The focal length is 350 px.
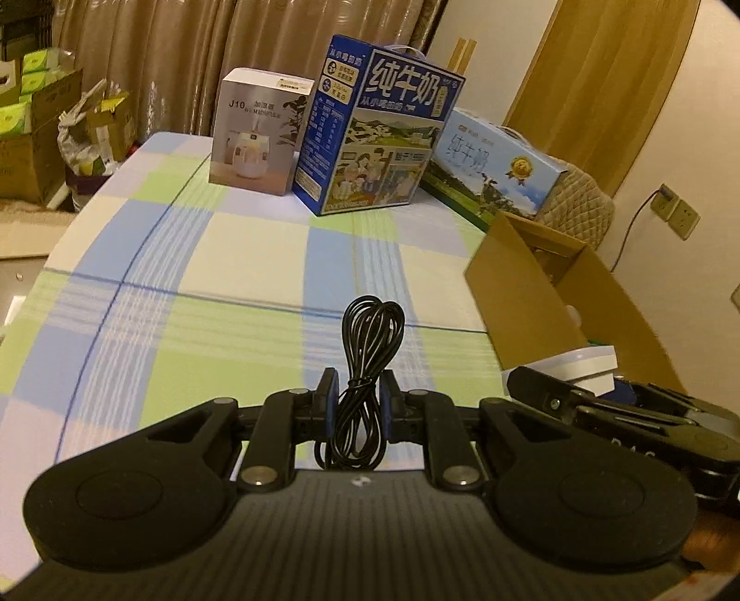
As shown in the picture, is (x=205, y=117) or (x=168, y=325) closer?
(x=168, y=325)

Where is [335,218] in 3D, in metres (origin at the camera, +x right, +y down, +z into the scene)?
(-0.042, -0.121, 0.553)

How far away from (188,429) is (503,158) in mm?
693

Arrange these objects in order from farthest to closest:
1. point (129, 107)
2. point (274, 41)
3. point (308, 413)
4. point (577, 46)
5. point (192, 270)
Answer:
1. point (274, 41)
2. point (129, 107)
3. point (577, 46)
4. point (192, 270)
5. point (308, 413)

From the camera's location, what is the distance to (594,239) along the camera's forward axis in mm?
896

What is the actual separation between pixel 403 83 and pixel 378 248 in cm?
25.6

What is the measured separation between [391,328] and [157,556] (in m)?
0.153

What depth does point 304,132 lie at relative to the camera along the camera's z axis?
501mm

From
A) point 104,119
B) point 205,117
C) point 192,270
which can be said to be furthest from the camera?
point 205,117

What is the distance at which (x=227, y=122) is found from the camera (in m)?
0.451

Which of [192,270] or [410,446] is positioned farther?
[192,270]

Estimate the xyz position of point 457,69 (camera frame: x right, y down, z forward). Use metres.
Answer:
(0.308, -0.717, 0.910)

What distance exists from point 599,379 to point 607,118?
91.7 cm

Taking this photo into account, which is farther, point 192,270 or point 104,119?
point 104,119

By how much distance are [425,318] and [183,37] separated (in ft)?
5.008

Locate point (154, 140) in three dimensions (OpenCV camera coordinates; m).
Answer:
(-0.427, -0.316, 0.573)

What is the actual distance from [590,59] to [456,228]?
1.961 ft

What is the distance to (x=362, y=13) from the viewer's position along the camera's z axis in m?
1.076

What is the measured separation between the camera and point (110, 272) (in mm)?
332

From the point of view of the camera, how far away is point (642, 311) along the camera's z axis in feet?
2.454

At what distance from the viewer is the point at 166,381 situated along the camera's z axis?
0.903ft

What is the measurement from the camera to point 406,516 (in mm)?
50

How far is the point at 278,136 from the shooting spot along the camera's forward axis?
0.477m
